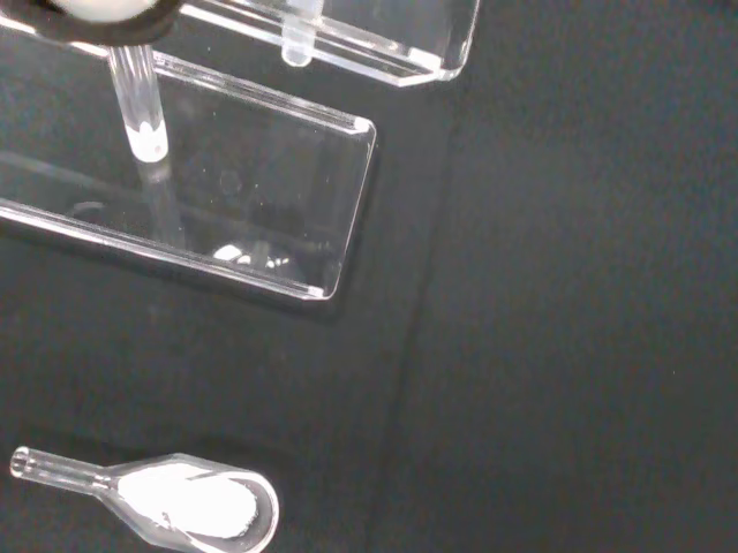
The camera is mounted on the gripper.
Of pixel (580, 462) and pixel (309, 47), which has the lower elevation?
pixel (580, 462)
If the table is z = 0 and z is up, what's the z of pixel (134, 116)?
48 millimetres
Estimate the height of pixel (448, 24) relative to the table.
186 millimetres
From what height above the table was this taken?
320 millimetres
